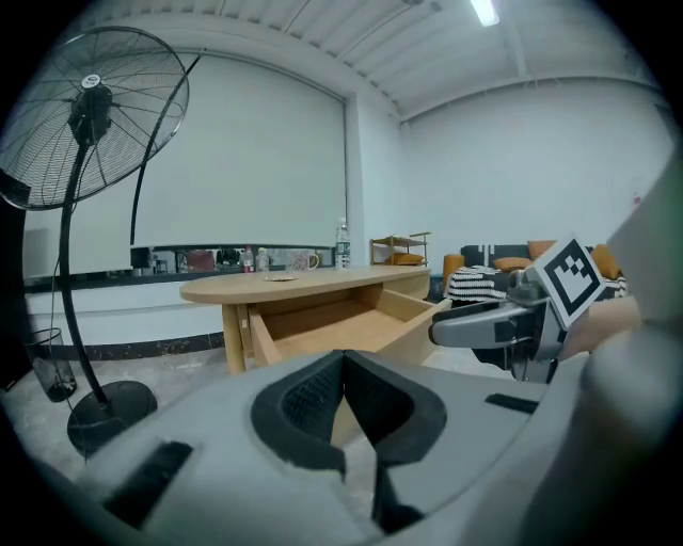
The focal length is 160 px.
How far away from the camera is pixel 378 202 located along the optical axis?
1658mm

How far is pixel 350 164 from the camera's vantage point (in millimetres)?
1578

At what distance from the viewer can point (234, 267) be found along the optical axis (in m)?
1.139

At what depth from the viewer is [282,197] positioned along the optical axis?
1.205 meters

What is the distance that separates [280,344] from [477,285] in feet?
4.889

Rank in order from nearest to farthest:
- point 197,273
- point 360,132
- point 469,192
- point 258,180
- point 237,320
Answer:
point 237,320 → point 197,273 → point 258,180 → point 360,132 → point 469,192

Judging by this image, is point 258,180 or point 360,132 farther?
point 360,132

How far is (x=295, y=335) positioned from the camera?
30.9 centimetres

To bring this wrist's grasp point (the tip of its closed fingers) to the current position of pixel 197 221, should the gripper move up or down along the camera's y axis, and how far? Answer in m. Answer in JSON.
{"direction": "up", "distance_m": 0.400}

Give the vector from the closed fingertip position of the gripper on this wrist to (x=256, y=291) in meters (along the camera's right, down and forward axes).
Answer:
(-0.142, -0.025, 0.125)

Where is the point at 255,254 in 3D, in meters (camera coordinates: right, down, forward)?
(-0.643, -0.144, 1.113)

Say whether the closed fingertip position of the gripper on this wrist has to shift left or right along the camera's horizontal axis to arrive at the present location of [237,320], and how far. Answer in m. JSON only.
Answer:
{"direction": "left", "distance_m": 0.208}

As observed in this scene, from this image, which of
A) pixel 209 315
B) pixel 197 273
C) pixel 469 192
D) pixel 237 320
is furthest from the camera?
pixel 469 192

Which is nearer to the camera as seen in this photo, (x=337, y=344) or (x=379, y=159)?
(x=337, y=344)

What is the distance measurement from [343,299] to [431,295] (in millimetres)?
1736

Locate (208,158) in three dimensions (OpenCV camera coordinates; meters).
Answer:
(-0.945, -0.820, 0.799)

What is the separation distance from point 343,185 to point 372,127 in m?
0.956

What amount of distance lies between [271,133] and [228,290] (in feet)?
5.064

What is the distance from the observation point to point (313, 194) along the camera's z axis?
1392 millimetres

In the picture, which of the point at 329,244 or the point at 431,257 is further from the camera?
the point at 431,257

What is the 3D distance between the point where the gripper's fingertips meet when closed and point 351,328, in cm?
25.2

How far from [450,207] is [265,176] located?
7.050 feet

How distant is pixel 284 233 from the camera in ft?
4.082

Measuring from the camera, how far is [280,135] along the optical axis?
1.116 meters

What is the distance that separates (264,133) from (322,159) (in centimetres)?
61.1

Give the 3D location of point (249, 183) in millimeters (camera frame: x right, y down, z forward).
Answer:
(-698, -677, 1025)

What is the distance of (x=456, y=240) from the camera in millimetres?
1791
